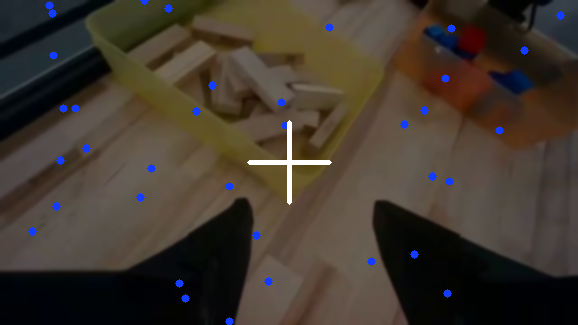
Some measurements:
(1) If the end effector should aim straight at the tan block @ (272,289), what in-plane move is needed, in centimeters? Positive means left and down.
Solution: +2.7, +13.9
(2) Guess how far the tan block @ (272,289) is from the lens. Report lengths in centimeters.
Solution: 26.2
